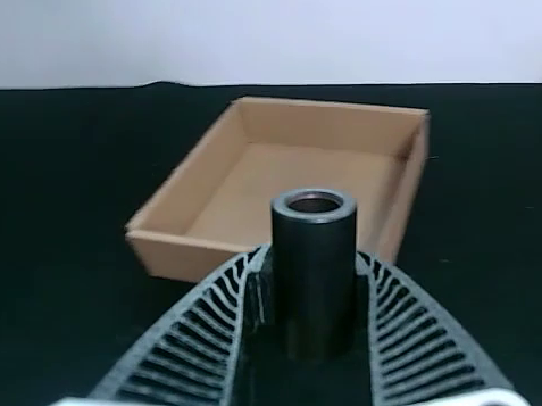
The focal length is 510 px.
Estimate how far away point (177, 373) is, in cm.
9.0
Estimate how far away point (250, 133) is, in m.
0.44
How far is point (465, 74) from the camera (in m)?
0.47
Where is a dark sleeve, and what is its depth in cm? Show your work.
Location: (313, 237)
Edges: (313, 190), (315, 360)
Span in pixels = sqrt((315 - 313)**2 + (360 - 190)**2) = 170 px
Actual span ~ 4.0 cm
Depth = focal length * actual span / span in pixels = 510 * 4.0 / 170 = 12.0 cm
